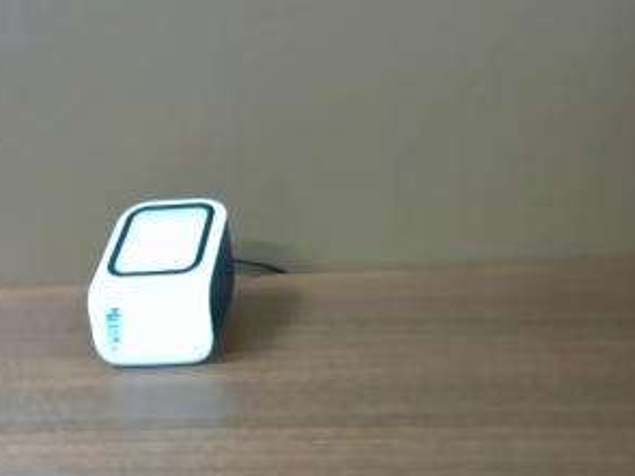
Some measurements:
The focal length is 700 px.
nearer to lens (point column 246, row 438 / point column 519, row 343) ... point column 246, row 438
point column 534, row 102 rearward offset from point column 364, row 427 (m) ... 0.15
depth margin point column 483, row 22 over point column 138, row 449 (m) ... 0.13
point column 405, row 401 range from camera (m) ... 0.44
